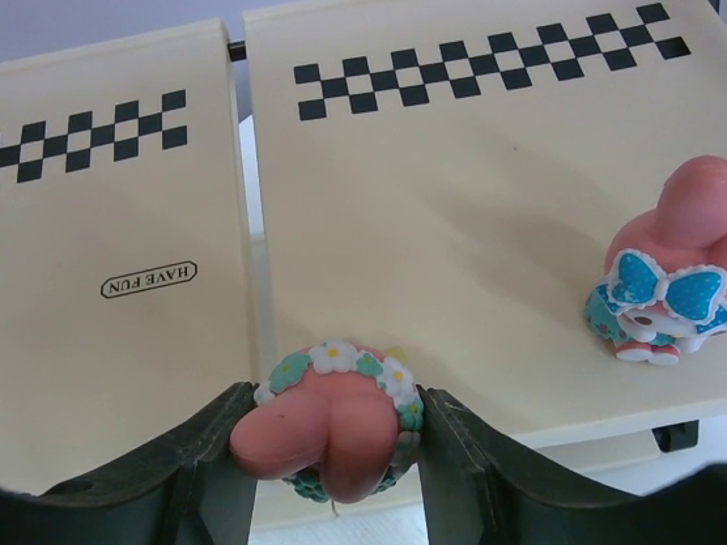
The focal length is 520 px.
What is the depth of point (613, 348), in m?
0.178
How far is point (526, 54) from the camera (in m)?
0.248
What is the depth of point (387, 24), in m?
0.263
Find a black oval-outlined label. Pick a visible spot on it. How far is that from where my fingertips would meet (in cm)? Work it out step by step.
Where the fingertips would meet: at (331, 371), depth ≈ 14.9 cm
Black oval-outlined label: at (179, 272), depth ≈ 21.0 cm
Ahead = object depth - fingertip depth = 21.0 - 14.9 = 6.1 cm
Right of the fingertips ≈ -6.3 cm
Down from the fingertips ≈ -3.3 cm
Distance = √(ahead² + right² + down²) = √(6.1² + (-6.3)² + (-3.3)²) = 9.4 cm
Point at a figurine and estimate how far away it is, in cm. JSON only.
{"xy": [679, 285], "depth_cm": 13.2}
